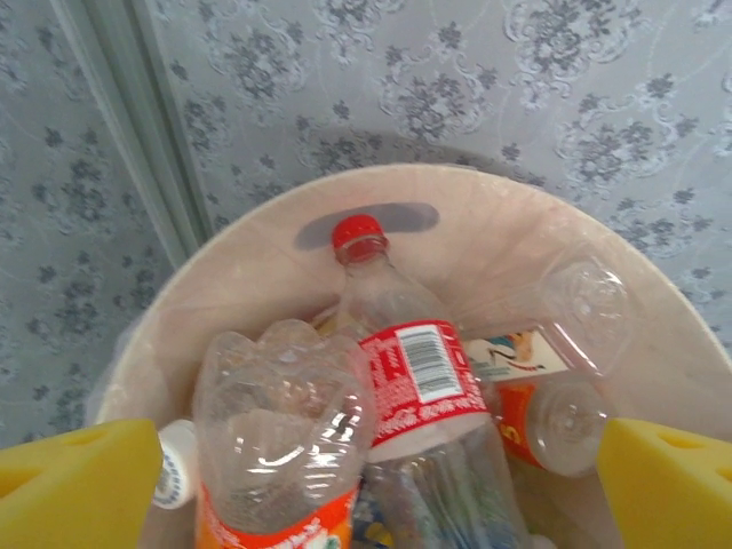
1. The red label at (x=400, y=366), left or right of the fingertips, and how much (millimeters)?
10 millimeters right to line up with the red label at (x=400, y=366).
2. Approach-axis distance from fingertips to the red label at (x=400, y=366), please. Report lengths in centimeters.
Roughly 8.8 centimeters.
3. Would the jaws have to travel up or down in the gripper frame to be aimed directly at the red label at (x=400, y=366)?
For pointing at the red label at (x=400, y=366), the required vertical shift in the gripper frame is down.
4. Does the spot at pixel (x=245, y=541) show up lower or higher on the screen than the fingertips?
In the picture, the spot at pixel (x=245, y=541) appears lower than the fingertips.
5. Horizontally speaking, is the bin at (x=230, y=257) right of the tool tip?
nope
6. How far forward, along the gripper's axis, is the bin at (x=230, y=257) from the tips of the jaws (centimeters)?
Approximately 13.2 centimeters.
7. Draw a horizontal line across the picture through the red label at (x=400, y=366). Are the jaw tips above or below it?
The jaw tips appear below the red label at (x=400, y=366) in the picture.
